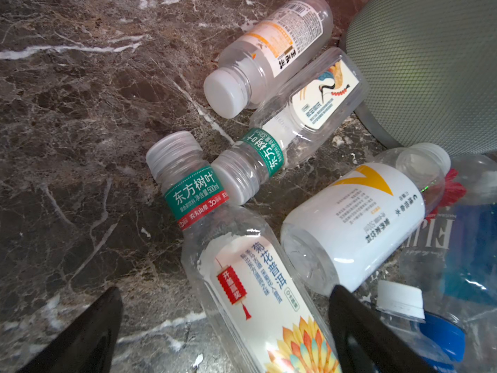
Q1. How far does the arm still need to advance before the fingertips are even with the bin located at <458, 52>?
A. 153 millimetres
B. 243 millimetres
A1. A. 153 millimetres

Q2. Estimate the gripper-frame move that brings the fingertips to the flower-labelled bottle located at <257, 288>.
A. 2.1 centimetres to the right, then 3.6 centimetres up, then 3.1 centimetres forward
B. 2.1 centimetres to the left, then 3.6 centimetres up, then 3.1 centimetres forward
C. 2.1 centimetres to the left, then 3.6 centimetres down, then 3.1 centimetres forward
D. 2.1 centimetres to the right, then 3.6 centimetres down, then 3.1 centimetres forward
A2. D. 2.1 centimetres to the right, then 3.6 centimetres down, then 3.1 centimetres forward

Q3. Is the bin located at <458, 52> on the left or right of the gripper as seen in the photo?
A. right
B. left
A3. A. right

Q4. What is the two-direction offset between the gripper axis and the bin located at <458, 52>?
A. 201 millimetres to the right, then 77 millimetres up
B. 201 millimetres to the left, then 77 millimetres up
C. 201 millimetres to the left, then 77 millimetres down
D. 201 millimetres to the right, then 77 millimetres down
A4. A. 201 millimetres to the right, then 77 millimetres up

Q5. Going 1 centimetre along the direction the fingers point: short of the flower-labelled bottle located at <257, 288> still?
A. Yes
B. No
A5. A. Yes

